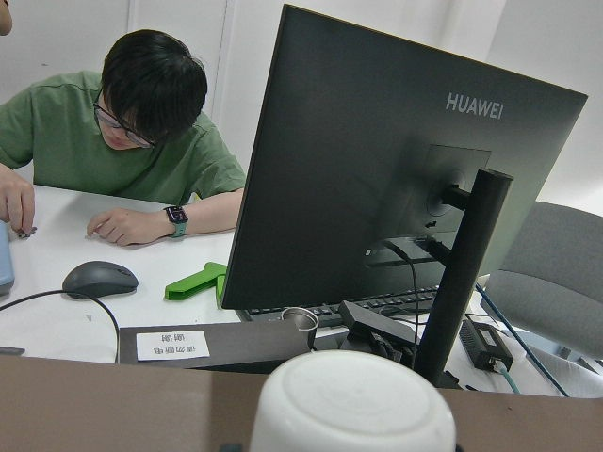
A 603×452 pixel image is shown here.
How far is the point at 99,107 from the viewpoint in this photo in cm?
86.0

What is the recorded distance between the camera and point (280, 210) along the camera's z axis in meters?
0.452

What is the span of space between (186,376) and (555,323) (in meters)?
1.345

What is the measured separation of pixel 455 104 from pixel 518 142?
157 mm

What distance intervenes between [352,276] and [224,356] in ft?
0.603

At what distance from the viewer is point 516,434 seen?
0.446 metres

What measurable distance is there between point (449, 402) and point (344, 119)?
12.67 inches

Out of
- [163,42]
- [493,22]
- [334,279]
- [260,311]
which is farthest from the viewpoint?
[493,22]

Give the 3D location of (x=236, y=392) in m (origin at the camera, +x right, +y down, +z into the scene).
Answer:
(-0.064, 0.162, 0.420)

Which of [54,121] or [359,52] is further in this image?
[54,121]

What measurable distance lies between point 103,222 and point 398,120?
619mm

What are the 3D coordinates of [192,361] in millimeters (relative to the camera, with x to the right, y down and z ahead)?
(-126, 156, 498)

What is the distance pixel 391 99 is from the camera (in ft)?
1.472

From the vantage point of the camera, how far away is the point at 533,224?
142.9cm

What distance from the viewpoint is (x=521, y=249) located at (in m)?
1.447

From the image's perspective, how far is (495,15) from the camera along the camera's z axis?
1548mm

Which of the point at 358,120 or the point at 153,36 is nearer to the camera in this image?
the point at 358,120

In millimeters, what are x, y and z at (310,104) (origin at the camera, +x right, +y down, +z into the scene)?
(7, -112, 408)

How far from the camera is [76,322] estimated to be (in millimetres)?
618

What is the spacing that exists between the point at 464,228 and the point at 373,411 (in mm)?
426

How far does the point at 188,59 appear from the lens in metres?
0.836

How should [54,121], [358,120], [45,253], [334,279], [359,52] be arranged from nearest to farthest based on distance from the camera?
[359,52] → [358,120] → [334,279] → [45,253] → [54,121]

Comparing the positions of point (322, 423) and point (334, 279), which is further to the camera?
point (334, 279)
